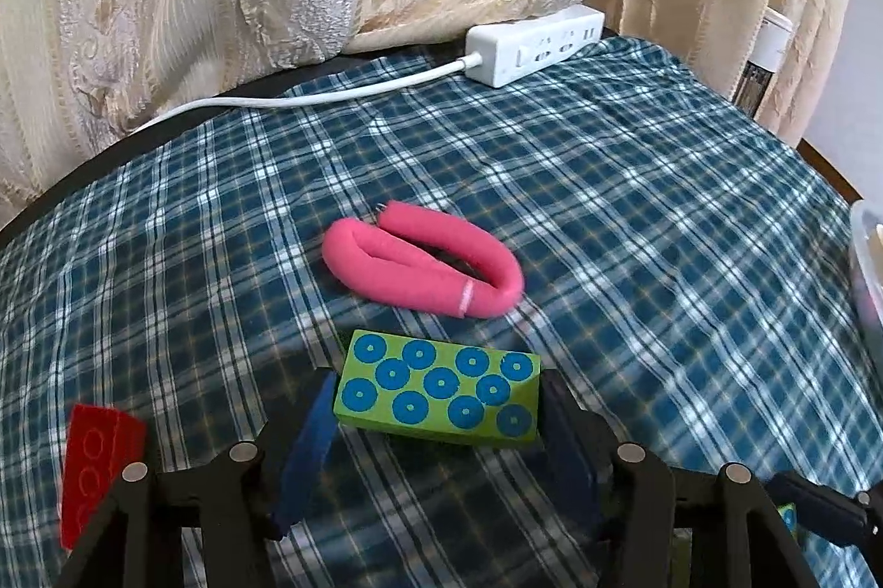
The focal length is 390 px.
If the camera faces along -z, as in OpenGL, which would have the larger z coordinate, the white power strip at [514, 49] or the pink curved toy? the pink curved toy
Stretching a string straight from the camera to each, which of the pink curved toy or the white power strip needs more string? the white power strip
